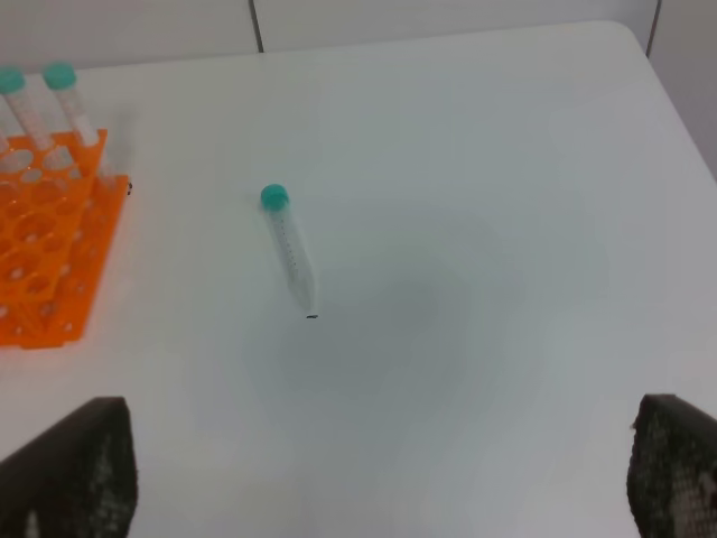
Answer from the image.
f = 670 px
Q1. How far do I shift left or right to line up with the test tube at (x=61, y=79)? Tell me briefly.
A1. Approximately 20.6 centimeters to the left.

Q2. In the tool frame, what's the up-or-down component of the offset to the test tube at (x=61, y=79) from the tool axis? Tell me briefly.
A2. Shift 1.8 centimeters up to line up.

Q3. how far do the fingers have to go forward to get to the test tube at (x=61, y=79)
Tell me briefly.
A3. About 38.7 centimeters, forward only.

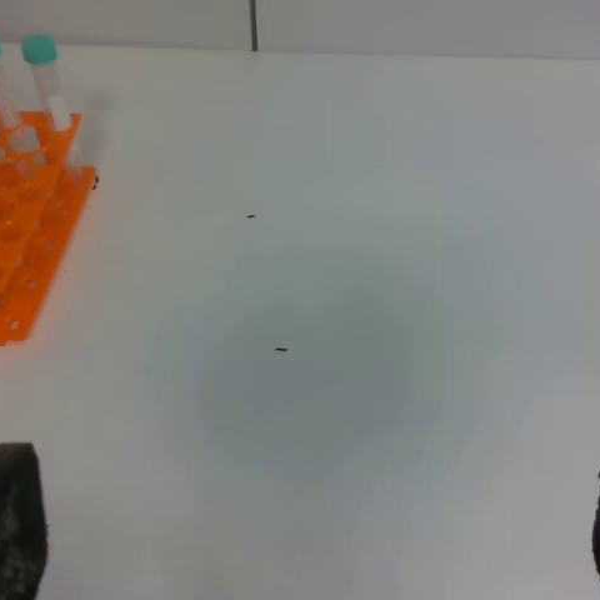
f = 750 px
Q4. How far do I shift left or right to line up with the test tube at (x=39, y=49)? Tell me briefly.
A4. Approximately 16.0 centimeters to the left.

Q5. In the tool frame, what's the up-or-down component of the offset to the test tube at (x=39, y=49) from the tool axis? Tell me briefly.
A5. Shift 4.0 centimeters up to line up.

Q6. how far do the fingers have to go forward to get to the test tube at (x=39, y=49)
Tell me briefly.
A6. About 40.2 centimeters, forward only.

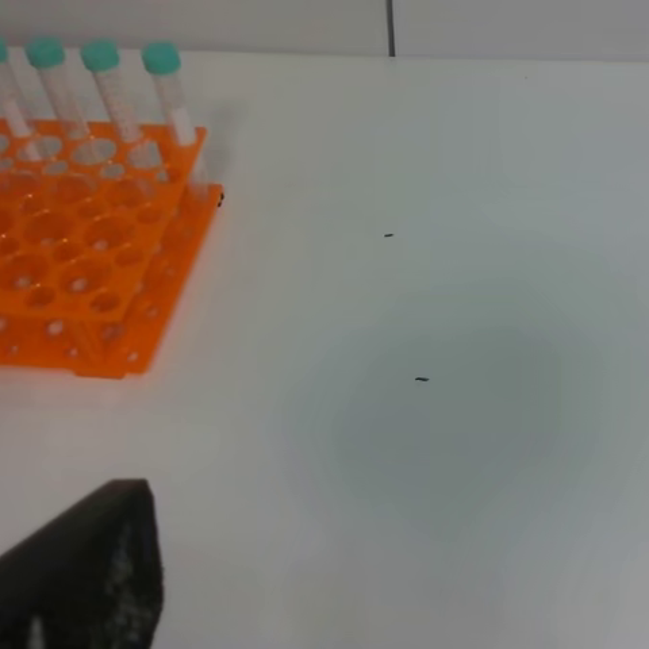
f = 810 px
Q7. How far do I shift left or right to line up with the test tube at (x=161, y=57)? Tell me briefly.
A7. Approximately 15.7 centimeters to the left.

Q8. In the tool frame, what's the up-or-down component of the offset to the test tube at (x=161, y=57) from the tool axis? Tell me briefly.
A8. Shift 3.8 centimeters up to line up.

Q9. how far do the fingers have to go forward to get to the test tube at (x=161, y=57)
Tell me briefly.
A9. About 40.2 centimeters, forward only.

